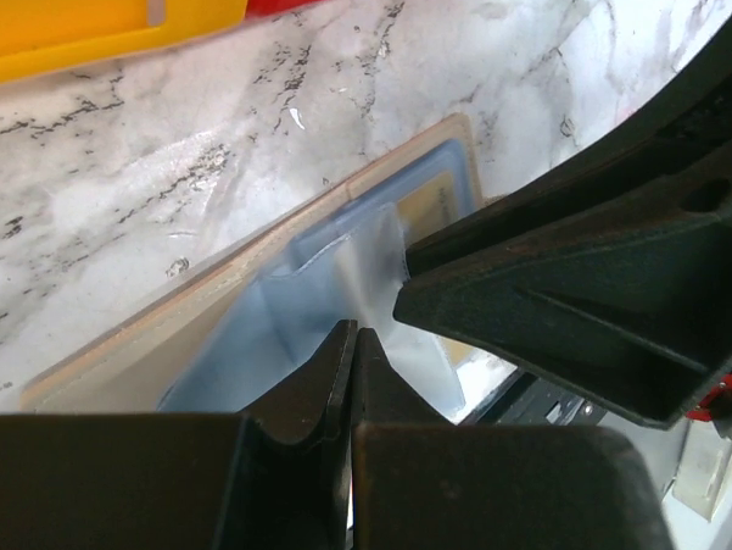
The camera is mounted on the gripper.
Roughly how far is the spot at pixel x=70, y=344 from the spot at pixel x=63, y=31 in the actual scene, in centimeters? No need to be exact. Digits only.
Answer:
7
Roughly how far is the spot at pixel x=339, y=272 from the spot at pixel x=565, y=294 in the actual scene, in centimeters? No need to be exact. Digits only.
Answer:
7
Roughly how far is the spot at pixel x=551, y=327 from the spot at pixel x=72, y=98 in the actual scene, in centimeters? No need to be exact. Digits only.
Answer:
13
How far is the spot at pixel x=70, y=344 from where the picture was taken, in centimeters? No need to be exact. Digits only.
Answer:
11
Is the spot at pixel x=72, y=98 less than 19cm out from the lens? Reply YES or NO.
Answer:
YES
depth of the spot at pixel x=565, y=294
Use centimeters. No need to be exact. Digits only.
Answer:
12
